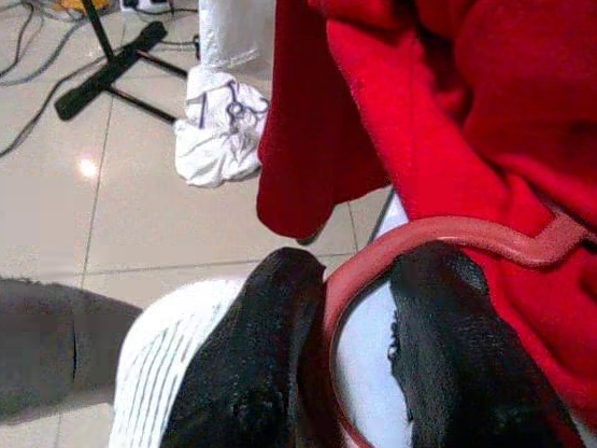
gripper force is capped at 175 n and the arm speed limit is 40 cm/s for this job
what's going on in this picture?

a gripper with two black fingers is at a curved reddish bar that looks like a hanger, next to bright red fabric, with a shiny tiled floor, cables and a crumpled white item in the background.

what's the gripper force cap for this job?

the gripper force is capped at 175 n.

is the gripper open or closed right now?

it's at least partly open, with a clear gap between the two black fingers.

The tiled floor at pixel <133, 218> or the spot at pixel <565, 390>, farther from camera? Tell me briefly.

Looks like the tiled floor at pixel <133, 218>.

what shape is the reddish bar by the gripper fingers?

it's curved, bending round in an arc.

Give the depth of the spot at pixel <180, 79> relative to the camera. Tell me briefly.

About 115.9cm.

